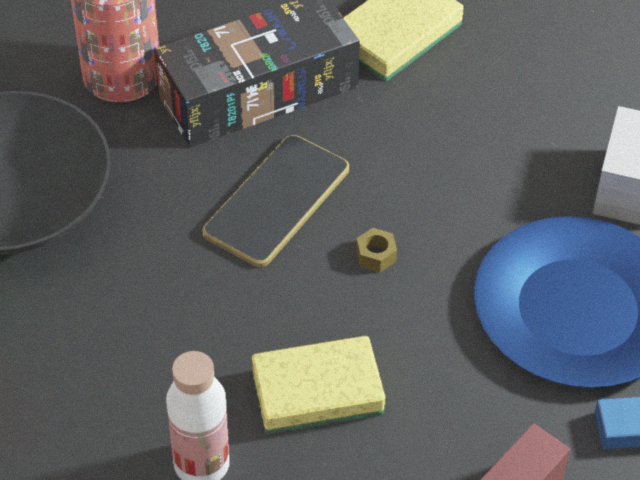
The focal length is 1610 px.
Give an estimate of the distance between the nut at column 376, row 258 and the sponge at column 400, row 31. Report lengths in feet. Reply in plain English.

I get 0.9 feet.

Give an estimate of the distance between the plate at column 565, row 300 and the bottle at column 197, row 419. Report lengths in feet. Reply in plain English.

I get 1.2 feet.

Give an estimate of the distance between the surface at column 247, row 57 and the surface at column 203, row 441. Report lengths in feet. Reply in plain English.

I get 1.4 feet.

Give an estimate of the distance between the surface at column 21, row 301 and the surface at column 580, row 14. Report lengths in feet. Reply in plain English.

I get 2.1 feet.

Give an estimate of the distance between the surface at column 149, row 376 and the surface at column 550, row 271. Report lengths in feet. Reply in plain English.

I get 1.2 feet.

How far does the plate at column 565, row 300 lie from the point of view of this shot, in feet? Reply in plain English.

It's about 4.5 feet away.

